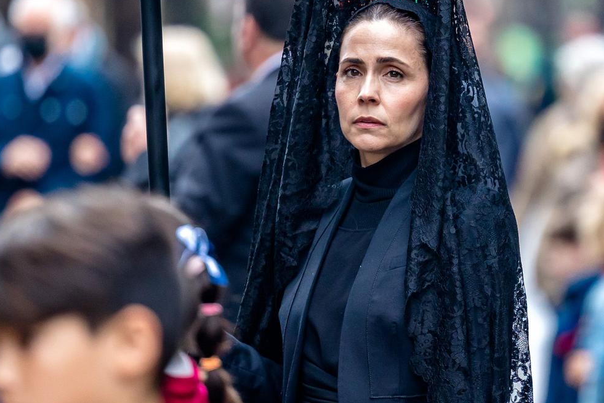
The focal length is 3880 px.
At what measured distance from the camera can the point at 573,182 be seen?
60.2 feet

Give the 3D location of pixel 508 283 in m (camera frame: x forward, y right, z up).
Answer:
(7.03, 0.37, -0.15)

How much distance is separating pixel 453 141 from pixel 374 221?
0.32 meters

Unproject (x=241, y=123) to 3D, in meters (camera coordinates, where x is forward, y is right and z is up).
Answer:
(10.63, -0.17, 0.21)

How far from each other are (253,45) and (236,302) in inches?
37.1

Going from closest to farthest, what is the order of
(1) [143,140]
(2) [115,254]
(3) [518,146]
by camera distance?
(2) [115,254] → (1) [143,140] → (3) [518,146]

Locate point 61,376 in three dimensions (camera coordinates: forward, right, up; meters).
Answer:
(5.07, -0.31, -0.23)

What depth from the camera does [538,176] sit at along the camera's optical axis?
77.6 feet

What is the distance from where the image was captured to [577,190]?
17.6m

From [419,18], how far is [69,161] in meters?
12.6

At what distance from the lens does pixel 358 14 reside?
728 centimetres

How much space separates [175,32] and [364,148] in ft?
36.6

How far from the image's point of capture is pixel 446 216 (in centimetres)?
701

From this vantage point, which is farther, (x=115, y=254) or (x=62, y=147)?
(x=62, y=147)

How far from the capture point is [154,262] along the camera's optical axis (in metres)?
5.27

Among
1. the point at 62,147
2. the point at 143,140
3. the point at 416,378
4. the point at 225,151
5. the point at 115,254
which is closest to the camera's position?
the point at 115,254

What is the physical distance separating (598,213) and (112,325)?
10.2m

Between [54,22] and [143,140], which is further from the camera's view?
[54,22]

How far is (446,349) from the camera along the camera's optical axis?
6.88m

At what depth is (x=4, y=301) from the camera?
16.6ft

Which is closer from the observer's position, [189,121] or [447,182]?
[447,182]

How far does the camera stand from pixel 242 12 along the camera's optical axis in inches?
446

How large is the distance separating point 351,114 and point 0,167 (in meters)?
12.3
